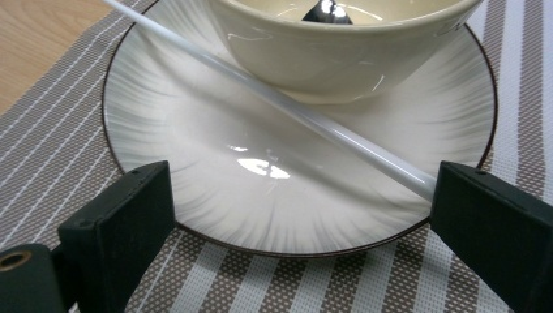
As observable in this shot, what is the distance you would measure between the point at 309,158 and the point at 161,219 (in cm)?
7.8

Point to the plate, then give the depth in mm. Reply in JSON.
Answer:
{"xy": [197, 162], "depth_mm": 138}

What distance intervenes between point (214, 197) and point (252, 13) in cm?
7.6

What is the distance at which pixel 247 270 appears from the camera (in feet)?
0.40

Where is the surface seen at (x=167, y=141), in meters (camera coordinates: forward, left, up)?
(0.141, 0.054, 0.007)

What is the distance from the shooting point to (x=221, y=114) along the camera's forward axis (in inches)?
6.05

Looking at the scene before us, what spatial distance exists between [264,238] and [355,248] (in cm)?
3.3

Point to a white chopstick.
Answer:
[270, 93]

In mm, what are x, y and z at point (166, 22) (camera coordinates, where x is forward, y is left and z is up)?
(163, 63, 77)

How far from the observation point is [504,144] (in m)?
0.14

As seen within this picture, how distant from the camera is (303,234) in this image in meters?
0.11

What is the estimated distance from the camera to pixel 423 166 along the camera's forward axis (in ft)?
0.42

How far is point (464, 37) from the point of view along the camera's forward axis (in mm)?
140

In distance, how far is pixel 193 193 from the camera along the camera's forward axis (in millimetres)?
125

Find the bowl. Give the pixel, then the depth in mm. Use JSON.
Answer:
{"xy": [339, 44], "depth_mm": 86}

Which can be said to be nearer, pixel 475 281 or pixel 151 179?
pixel 151 179

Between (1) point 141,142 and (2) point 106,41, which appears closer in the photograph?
(1) point 141,142

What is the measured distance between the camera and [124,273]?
2.61 inches

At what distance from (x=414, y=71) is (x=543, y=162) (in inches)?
3.49

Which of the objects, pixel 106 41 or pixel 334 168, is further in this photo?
pixel 106 41
